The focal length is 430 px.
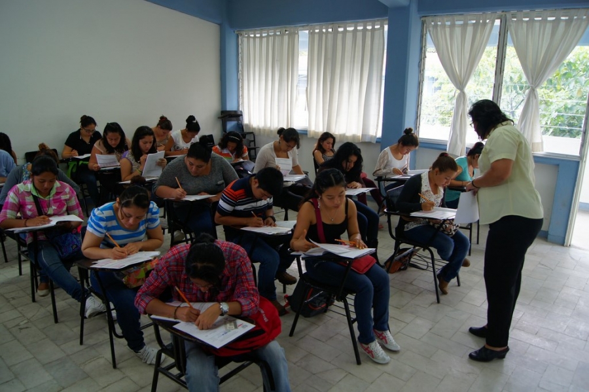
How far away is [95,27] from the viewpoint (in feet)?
20.0

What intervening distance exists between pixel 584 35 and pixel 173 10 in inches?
234

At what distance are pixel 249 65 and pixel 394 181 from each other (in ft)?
13.8

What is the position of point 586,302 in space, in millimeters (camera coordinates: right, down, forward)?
(2534, 919, 3764)

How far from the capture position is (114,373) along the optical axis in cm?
266

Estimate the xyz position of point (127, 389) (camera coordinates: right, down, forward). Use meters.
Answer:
(-0.97, 1.12, 2.52)

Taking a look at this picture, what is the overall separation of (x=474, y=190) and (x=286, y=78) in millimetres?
5399

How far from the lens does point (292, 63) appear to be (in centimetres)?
758

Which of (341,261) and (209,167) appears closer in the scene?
(341,261)

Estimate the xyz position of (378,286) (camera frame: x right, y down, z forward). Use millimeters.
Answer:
(548, 593, 2828)

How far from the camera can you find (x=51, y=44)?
562cm

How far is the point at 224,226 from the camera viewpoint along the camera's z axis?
341cm

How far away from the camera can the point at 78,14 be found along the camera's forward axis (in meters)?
5.86

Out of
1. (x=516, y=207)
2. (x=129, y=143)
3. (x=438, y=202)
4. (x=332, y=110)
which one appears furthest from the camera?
(x=332, y=110)

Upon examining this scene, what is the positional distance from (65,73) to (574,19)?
641 cm

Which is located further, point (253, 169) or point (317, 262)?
point (253, 169)

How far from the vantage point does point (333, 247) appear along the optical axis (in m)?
2.69

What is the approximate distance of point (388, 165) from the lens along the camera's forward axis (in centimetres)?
537

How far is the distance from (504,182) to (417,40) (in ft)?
13.7

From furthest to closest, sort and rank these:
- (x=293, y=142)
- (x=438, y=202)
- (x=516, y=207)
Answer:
(x=293, y=142)
(x=438, y=202)
(x=516, y=207)

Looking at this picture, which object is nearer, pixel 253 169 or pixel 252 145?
pixel 253 169

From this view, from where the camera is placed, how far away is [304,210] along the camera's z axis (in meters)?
2.94

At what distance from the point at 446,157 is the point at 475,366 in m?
1.68
